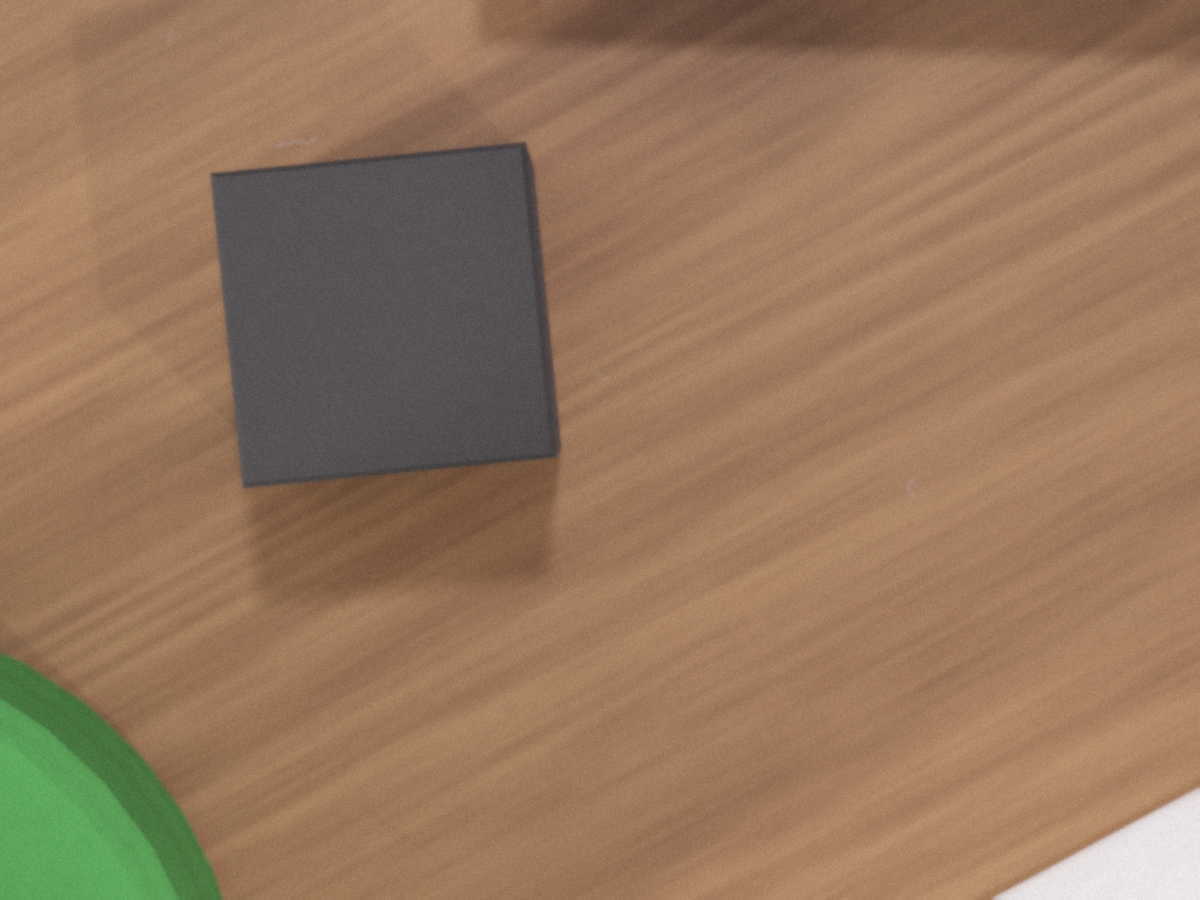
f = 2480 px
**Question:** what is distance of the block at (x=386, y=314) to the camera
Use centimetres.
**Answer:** 34.2

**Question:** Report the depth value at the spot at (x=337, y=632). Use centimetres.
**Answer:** 38.8

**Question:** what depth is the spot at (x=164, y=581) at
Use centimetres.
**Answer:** 38.8

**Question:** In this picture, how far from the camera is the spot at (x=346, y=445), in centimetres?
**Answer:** 34.3

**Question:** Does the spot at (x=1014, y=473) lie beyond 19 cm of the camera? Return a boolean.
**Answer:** True

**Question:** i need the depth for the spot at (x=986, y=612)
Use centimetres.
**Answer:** 38.8

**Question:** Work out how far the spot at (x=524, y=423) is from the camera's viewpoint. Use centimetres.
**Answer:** 34.3

